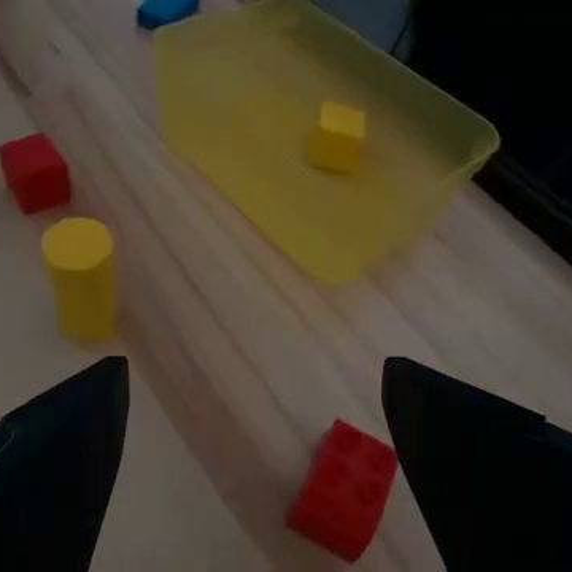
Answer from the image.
Trimming a strip off just one side edge, which side, left or right, would you crop to cut out the yellow cylinder @ column 81, row 275 but keep the studded red brick @ column 345, row 488?
left
If you numbered the studded red brick @ column 345, row 488 and the yellow cylinder @ column 81, row 275 from left to right, which would get number 1: the studded red brick @ column 345, row 488 or the yellow cylinder @ column 81, row 275?
the yellow cylinder
If the image is covered over from the bottom upward, is the yellow cylinder @ column 81, row 275 hidden before the studded red brick @ column 345, row 488?
no
